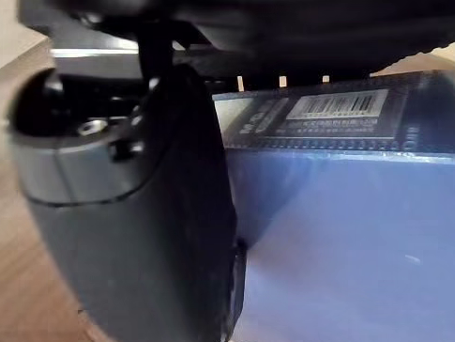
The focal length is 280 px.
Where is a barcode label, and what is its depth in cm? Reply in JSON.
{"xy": [358, 104], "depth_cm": 8.3}
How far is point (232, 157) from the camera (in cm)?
8.3
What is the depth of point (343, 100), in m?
0.087
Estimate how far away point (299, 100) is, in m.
0.094
